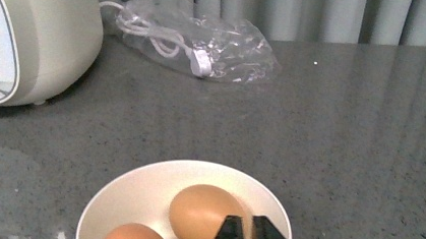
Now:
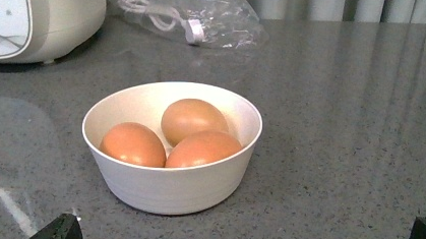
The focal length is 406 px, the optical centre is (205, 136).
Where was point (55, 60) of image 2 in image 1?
[47, 100]
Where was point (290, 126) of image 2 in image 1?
[313, 198]
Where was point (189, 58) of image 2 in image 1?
[195, 93]
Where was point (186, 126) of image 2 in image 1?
[198, 223]
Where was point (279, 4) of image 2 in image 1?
[290, 23]
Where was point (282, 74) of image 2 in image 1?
[298, 119]
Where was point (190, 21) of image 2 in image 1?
[196, 52]
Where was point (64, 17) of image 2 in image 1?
[56, 57]
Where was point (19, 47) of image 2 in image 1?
[5, 94]
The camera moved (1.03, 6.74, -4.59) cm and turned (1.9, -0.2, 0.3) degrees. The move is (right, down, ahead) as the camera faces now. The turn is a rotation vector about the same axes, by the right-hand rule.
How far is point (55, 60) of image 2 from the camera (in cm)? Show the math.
Match in image 1: (47, 100)
Lens distortion: small
Corrected for the turn = (47, 100) rotated by (-1.9, 0.2, -0.3) degrees = (49, 114)
Parallax in y = 114 - 60 = 54 px
Pixels from centre = 114 - 136 = -22 px
Depth = (focal length * move down - pixels from centre * move ahead) / parallax = (406 * 6.74 - (-22) * (-4.59)) / 54 = (2736.44 - 100.98) / 54 = 2635.46 / 54 = 48.8 cm
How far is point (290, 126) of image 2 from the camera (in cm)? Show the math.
Match in image 1: (313, 198)
Lens distortion: small
Corrected for the turn = (313, 198) rotated by (-1.9, 0.2, -0.3) degrees = (315, 211)
Parallax in y = 211 - 126 = 85 px
Pixels from centre = 211 - 136 = 75 px
Depth = (focal length * move down - pixels from centre * move ahead) / parallax = (406 * 6.74 - 75 * (-4.59)) / 85 = (2736.44 - (-344.25)) / 85 = 3080.69 / 85 = 36.2 cm
